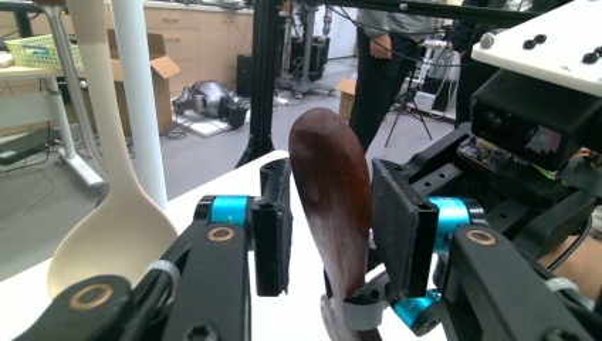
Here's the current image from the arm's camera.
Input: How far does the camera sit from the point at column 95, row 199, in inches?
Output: 59.2 inches
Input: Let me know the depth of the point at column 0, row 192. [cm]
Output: 147.4 centimeters
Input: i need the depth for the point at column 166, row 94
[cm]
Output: 215.2 centimeters
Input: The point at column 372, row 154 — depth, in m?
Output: 2.389 meters
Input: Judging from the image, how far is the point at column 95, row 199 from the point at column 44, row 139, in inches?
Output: 28.8 inches
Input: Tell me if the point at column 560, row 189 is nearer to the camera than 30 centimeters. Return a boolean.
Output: True
